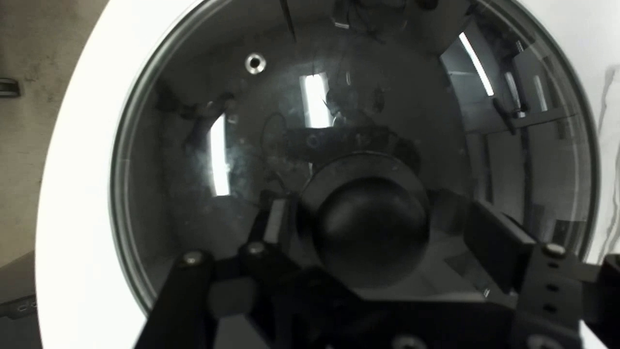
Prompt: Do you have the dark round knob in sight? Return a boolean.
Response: True

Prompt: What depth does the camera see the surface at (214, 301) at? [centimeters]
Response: Approximately 9.7 centimetres

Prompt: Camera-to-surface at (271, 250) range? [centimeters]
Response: Approximately 11.5 centimetres

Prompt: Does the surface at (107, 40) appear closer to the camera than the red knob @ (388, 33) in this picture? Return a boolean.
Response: Not found

